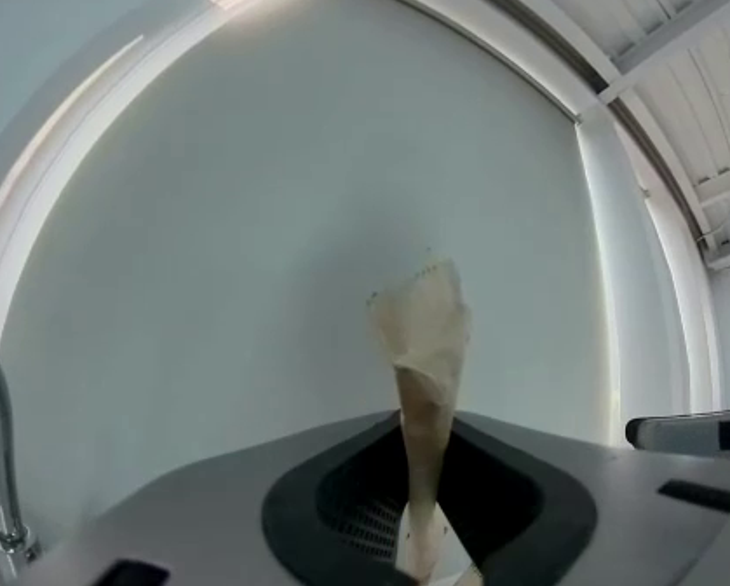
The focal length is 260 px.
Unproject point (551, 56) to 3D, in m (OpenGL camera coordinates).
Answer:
(0.903, 1.260, -0.851)

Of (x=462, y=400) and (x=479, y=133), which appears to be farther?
(x=479, y=133)

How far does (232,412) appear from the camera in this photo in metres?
0.346

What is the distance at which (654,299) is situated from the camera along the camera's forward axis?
0.640 m

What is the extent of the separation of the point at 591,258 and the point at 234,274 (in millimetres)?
1156

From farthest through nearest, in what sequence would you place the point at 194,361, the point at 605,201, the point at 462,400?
the point at 605,201 → the point at 462,400 → the point at 194,361

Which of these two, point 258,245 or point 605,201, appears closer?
point 258,245

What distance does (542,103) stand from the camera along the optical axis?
1.016 m

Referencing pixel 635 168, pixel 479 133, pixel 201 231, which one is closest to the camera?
pixel 201 231

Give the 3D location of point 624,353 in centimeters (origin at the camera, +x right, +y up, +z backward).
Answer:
(100.5, -25.8, -71.5)

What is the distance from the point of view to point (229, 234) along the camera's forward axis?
0.401 m

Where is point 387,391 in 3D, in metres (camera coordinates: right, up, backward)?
(0.034, -0.163, -0.422)

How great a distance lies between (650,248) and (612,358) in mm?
503

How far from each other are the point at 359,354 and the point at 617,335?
42.40 inches

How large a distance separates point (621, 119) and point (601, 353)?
1.777m

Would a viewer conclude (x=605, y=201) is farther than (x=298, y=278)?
Yes

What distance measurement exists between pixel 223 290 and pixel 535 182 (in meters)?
0.966

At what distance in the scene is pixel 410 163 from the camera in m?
0.565

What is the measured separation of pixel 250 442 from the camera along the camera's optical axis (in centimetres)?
34.3

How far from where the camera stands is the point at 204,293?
371 mm

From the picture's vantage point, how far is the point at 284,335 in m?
0.395

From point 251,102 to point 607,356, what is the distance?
1.314 meters

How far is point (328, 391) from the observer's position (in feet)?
1.294
